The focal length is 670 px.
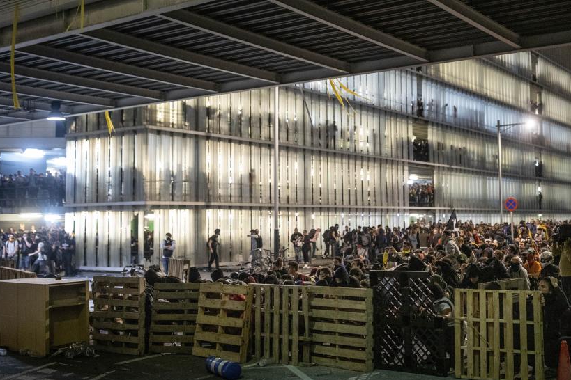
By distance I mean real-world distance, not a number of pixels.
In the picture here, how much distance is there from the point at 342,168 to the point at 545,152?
4008 cm

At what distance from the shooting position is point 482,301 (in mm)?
9589

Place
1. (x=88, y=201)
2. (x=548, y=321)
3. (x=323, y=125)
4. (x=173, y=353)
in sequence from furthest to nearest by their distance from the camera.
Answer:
(x=323, y=125)
(x=88, y=201)
(x=173, y=353)
(x=548, y=321)

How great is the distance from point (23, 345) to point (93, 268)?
20122mm

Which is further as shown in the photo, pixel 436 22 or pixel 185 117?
pixel 185 117

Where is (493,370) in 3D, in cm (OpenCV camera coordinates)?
(298, 258, 945)

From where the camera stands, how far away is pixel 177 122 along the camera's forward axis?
106ft

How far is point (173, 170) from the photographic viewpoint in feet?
106

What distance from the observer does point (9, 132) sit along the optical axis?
40.9 metres

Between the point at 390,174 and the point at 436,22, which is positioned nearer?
the point at 436,22

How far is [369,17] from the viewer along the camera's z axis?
12.1 meters

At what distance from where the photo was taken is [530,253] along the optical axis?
16.3 meters

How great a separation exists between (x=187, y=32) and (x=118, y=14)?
185 centimetres

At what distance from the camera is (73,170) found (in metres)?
33.4

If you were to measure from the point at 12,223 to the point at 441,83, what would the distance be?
3439 cm

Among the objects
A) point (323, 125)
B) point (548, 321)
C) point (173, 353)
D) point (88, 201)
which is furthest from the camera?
point (323, 125)

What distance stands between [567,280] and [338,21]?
6.75 m

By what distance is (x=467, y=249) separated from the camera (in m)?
18.9

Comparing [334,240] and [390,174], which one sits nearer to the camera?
[334,240]

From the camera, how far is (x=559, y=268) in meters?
13.6

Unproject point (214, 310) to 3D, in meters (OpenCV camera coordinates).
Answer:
(-1.24, 2.10, 11.66)

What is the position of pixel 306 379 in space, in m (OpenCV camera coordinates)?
(0.31, 2.78, 9.76)

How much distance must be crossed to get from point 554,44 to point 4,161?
38.5 metres
